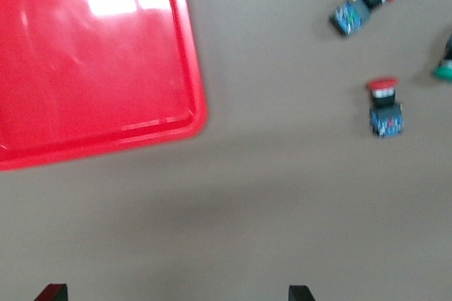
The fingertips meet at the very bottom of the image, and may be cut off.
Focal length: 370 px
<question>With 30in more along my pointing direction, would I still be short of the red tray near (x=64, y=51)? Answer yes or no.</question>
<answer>no</answer>
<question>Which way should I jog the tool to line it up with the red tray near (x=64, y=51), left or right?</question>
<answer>To reach the red tray near (x=64, y=51), the hand has to go left.</answer>
